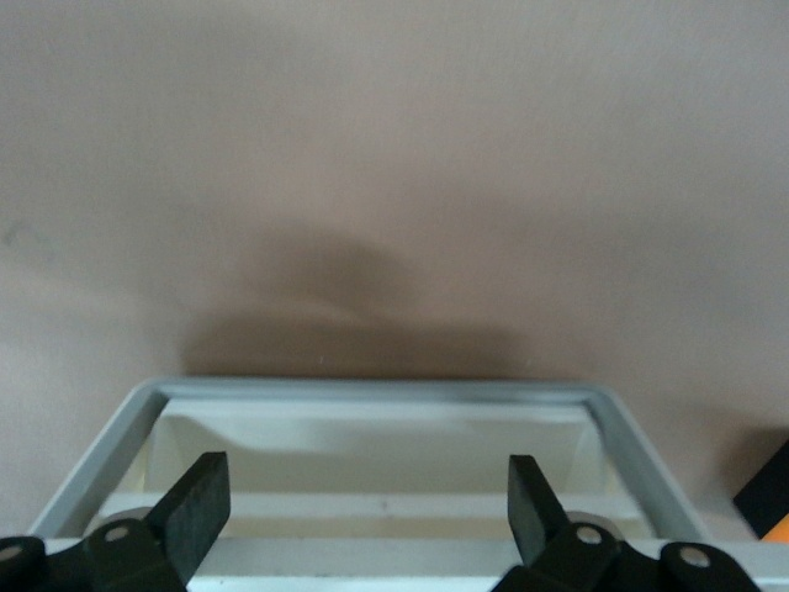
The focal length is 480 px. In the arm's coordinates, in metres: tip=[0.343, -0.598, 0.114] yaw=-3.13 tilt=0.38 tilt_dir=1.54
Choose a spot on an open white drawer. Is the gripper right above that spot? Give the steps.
Open white drawer: at (371, 392)
Spot straight below the gripper: (382, 313)
Gap right in the image ≈ -0.009 m
Gap up in the image ≈ -0.045 m
Image right, in the arm's axes = (cos(yaw), sin(yaw)) = (cos(-3.13), sin(-3.13)) = (-1.000, -0.012)
Image up, in the arm's axes = (-sin(yaw), cos(yaw)) = (0.012, -1.000)
Move = gap right · image right + gap up · image up = -0.009 · (-1.000, -0.012) + (-0.045) · (0.012, -1.000) = (0.008, 0.045) m
Target = tip + move = (0.343, -0.598) + (0.008, 0.045) = (0.351, -0.553) m
Length of the move = √(0.008² + 0.045²) = 0.046 m
Lined up (within 0.02 m)? 0.046 ≥ 0.02, so no
